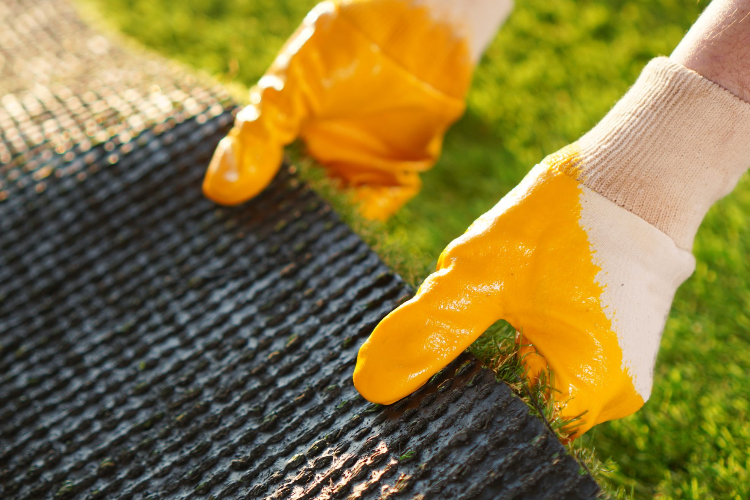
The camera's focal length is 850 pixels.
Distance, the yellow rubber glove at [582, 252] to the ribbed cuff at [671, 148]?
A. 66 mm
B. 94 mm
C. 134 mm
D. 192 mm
A
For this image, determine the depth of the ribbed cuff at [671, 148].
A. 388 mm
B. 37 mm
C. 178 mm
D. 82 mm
A
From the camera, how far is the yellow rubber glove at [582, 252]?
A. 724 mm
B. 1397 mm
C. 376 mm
C
